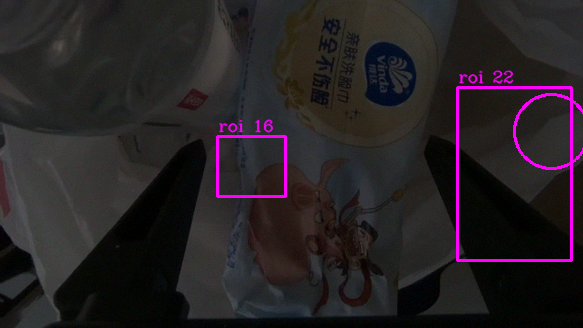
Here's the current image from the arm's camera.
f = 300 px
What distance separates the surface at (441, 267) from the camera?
approximately 18.9 cm

